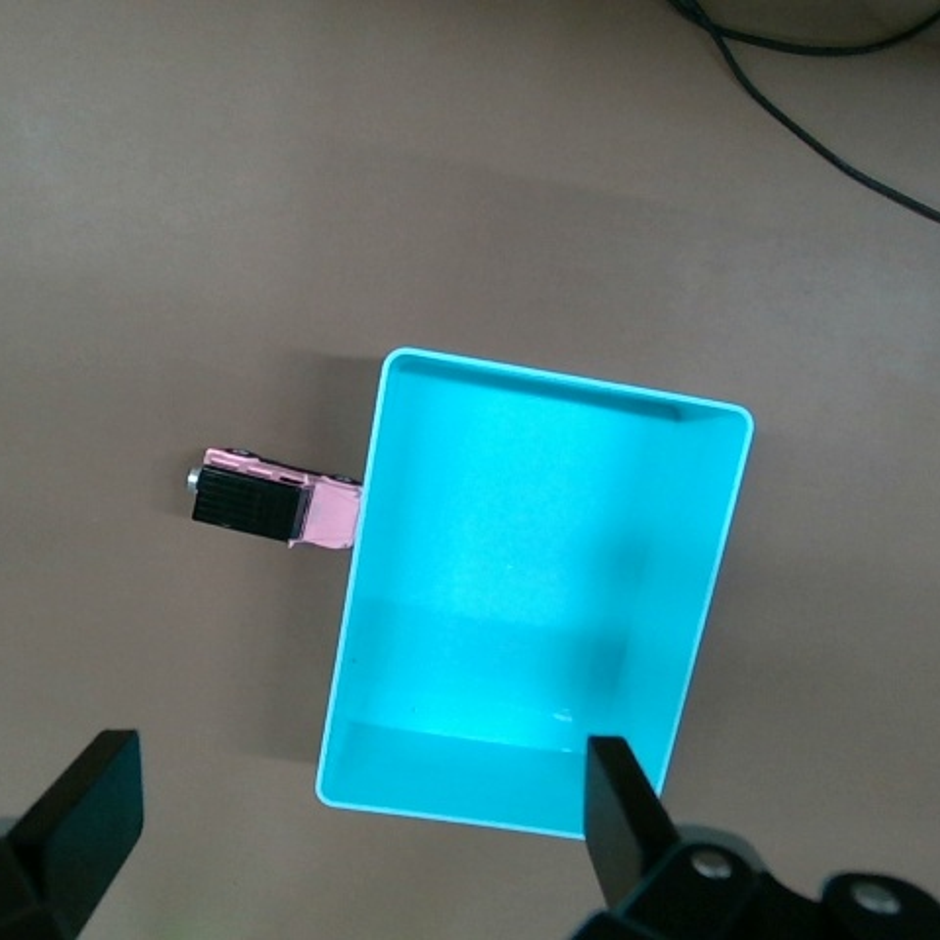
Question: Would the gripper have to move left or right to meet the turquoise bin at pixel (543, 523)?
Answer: I'd say right.

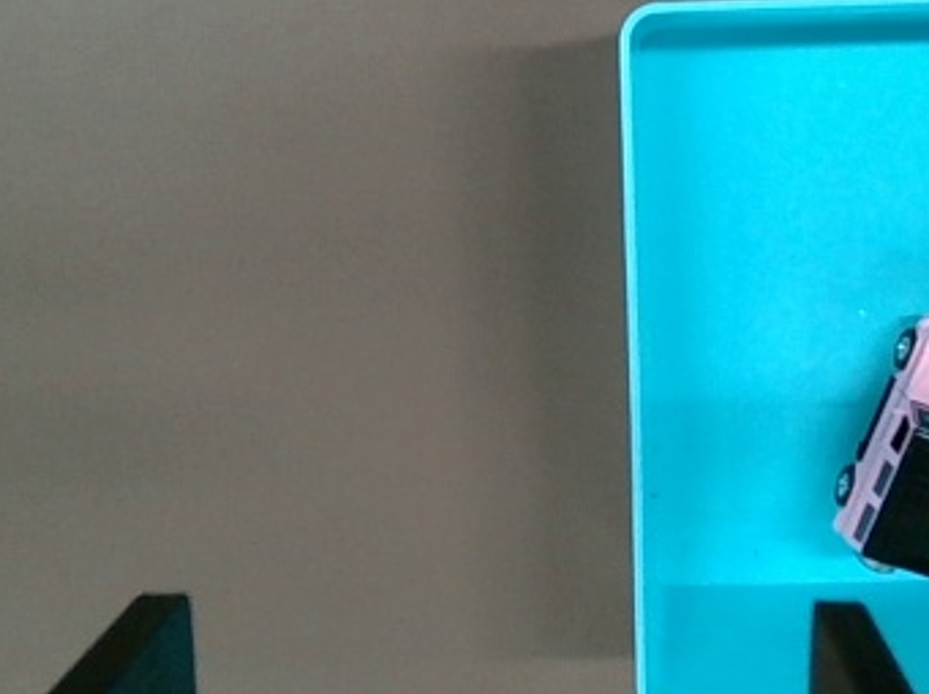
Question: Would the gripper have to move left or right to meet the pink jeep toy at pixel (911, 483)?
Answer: I'd say right.

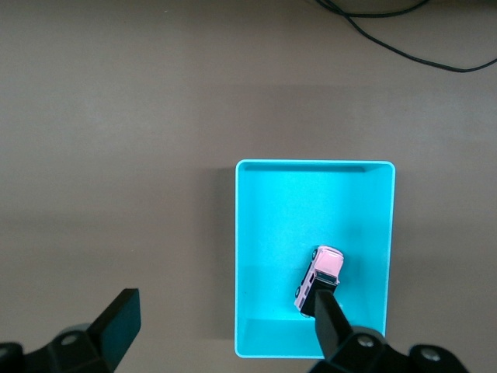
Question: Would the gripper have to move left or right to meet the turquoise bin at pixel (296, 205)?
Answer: I'd say right.

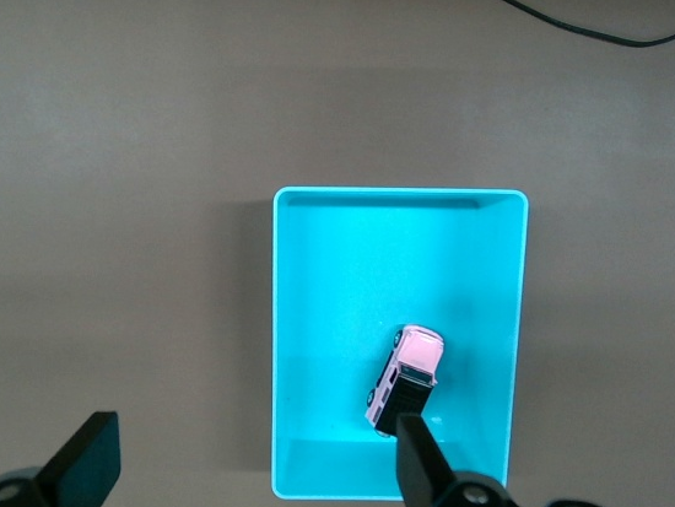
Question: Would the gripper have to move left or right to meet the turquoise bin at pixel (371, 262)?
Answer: I'd say right.

